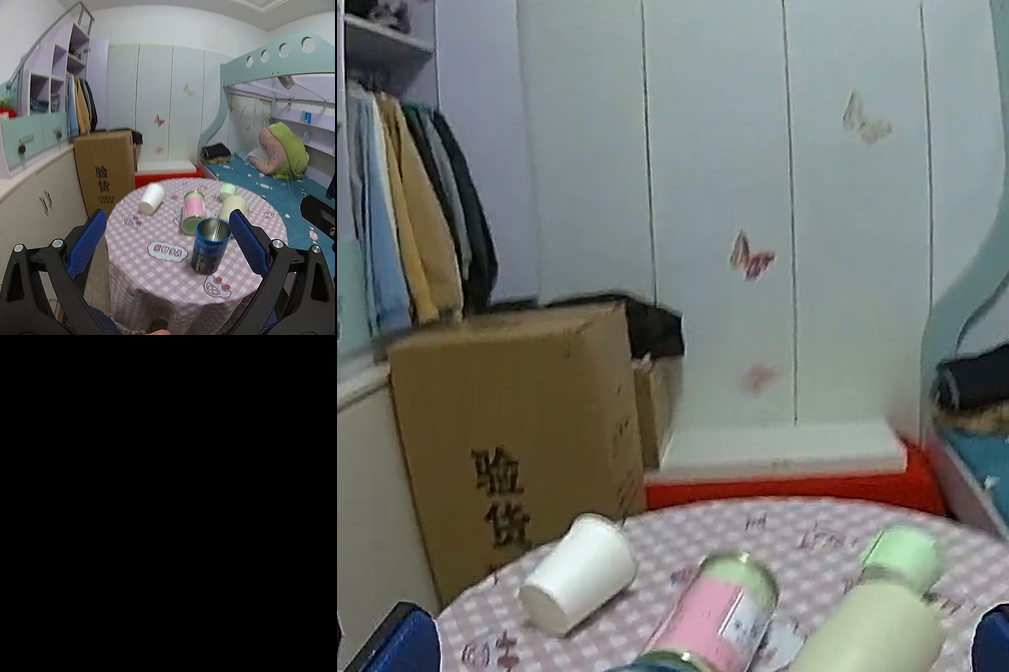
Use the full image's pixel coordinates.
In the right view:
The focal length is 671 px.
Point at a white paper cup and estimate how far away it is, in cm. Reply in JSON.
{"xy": [579, 588], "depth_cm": 51.2}
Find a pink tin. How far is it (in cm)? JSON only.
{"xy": [716, 630], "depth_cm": 40.9}
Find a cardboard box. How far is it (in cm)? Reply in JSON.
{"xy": [519, 435], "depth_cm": 124.8}
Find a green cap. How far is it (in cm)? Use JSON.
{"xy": [906, 555], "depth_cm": 49.5}
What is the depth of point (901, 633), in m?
0.38
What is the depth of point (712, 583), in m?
0.46
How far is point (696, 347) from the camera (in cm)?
189.6
